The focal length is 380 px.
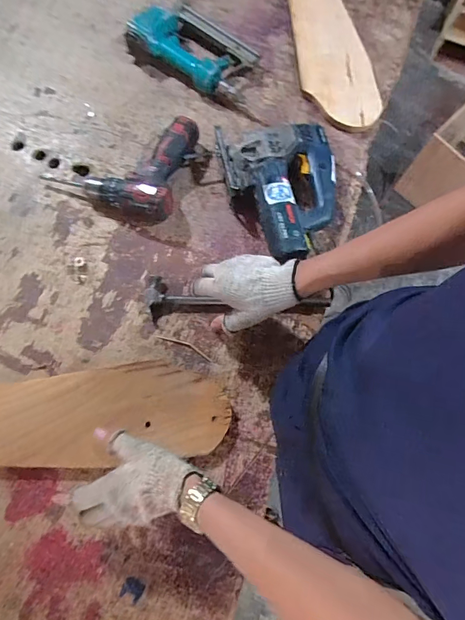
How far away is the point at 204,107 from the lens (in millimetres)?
750

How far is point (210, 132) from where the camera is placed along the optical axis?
0.73m

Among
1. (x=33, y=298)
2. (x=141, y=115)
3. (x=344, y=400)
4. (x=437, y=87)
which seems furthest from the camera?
(x=437, y=87)

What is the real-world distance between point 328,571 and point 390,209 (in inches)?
57.41

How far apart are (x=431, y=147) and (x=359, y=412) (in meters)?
1.32

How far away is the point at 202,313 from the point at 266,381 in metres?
0.15

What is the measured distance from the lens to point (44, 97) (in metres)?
0.74

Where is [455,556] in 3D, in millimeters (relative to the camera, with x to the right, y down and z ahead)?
(133, 147, 226)

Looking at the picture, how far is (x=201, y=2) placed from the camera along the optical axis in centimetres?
80.8

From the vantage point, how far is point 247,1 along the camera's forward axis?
2.680 ft

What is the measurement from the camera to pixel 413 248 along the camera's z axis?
1.418 ft

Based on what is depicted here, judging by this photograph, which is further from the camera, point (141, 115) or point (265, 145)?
point (141, 115)

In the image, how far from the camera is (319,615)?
1.064 feet

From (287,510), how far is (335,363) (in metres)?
0.23

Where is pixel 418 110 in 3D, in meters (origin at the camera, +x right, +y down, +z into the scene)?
(0.822, -0.880, 1.673)

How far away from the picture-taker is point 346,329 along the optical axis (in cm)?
42.1

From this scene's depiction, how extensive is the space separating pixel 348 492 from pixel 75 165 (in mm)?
689

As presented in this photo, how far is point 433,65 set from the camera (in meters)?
1.70

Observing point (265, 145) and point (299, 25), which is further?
point (299, 25)

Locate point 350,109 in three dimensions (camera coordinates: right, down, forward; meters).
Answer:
(0.228, -0.389, 0.735)

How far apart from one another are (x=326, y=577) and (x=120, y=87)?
0.85m

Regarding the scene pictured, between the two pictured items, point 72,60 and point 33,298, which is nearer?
point 33,298

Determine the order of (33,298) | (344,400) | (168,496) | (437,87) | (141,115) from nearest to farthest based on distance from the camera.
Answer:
(344,400), (168,496), (33,298), (141,115), (437,87)
